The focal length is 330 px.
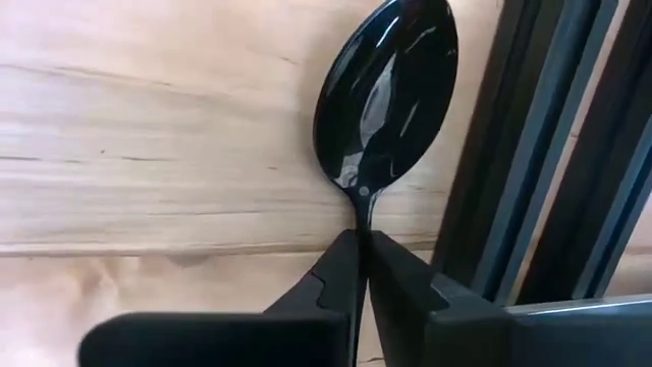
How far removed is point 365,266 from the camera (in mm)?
95

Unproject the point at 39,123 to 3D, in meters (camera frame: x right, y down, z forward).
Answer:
(-0.058, -0.012, 0.066)

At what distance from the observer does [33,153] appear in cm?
6.8

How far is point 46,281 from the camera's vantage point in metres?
0.077

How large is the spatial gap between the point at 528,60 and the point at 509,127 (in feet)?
0.062

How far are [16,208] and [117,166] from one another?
0.022 m

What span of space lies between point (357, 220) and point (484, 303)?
0.043m

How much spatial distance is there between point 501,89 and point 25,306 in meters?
0.136

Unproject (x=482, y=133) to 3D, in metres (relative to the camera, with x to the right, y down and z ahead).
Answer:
(0.048, -0.016, 0.101)

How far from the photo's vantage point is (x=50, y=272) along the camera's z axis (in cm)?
7.7

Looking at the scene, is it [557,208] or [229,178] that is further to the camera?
[557,208]

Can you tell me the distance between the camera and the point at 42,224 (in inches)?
2.86

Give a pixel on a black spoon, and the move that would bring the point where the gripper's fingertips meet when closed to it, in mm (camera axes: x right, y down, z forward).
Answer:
(362, 219), offset (0, -8, -14)

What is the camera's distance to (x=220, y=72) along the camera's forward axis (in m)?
0.071

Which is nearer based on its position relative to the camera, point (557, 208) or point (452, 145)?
point (452, 145)

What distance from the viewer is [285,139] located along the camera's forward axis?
82mm

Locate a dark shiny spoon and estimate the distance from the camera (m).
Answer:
[387, 92], 0.083 m

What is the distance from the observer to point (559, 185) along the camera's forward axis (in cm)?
12.7

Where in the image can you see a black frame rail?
(530, 153)

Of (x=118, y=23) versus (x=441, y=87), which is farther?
(x=441, y=87)
